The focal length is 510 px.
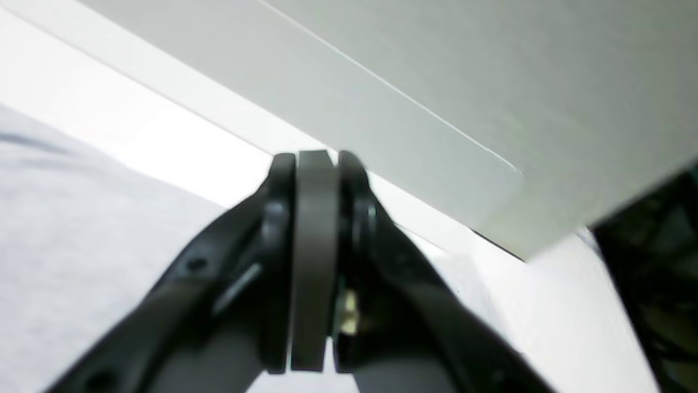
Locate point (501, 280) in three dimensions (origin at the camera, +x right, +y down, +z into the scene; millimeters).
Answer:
(183, 103, 631)

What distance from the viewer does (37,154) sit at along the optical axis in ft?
1.205

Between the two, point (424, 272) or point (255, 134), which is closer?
point (424, 272)

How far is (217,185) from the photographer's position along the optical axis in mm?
458

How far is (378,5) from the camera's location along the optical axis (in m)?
0.449

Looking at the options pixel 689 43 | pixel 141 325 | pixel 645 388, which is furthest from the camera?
pixel 645 388

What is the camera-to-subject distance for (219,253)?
8.8 cm

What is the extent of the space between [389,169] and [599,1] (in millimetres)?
246

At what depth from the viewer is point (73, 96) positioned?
42.1 cm

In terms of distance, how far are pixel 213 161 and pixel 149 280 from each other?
0.148m

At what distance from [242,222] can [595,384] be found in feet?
2.125

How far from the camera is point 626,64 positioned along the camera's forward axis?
18.18 inches

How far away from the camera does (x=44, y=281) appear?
317 mm

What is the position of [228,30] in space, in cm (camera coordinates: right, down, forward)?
(-11.3, -15.5, 47.7)

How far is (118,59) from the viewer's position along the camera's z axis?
0.476 meters

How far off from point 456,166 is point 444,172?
1.4 centimetres

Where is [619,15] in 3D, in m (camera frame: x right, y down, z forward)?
(0.219, -0.147, 0.433)

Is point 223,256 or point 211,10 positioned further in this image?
point 211,10

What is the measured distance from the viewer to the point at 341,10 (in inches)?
17.93

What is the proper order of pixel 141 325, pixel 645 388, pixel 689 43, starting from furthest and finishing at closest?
pixel 645 388 > pixel 689 43 > pixel 141 325

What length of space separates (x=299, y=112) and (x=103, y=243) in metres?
0.244

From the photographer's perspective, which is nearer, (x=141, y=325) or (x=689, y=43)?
(x=141, y=325)

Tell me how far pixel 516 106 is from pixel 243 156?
10.50 inches
